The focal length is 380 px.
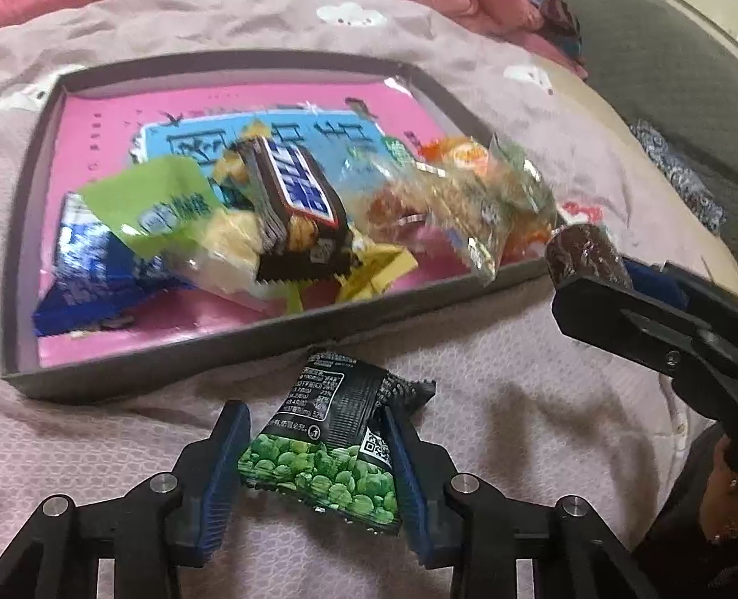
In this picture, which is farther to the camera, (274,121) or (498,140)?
(274,121)

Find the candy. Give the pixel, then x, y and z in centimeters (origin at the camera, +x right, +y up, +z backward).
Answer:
(579, 253), at (6.6, 1.5, -10.4)

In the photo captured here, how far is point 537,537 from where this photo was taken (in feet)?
0.203

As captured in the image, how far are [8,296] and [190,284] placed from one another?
0.073m

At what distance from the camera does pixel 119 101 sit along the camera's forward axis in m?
0.194

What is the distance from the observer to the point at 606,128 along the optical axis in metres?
0.666

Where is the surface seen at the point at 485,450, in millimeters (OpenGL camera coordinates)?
(53, -66, -153)

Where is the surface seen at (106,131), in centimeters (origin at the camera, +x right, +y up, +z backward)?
(-16.0, 10.9, -17.7)

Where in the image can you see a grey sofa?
(694, 77)

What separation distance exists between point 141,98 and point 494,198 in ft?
0.783

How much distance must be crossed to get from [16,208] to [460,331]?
0.218 meters

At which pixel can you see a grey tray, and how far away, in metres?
(20,236), 0.106 metres

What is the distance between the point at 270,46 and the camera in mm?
284

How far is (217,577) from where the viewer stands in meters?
0.092

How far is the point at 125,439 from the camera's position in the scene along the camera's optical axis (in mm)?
104

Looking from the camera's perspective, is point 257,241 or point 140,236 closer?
point 140,236

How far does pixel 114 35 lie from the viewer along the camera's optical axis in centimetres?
23.3

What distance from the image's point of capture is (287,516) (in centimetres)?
11.4

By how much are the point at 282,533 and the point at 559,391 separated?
15.7 centimetres

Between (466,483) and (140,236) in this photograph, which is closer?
(466,483)
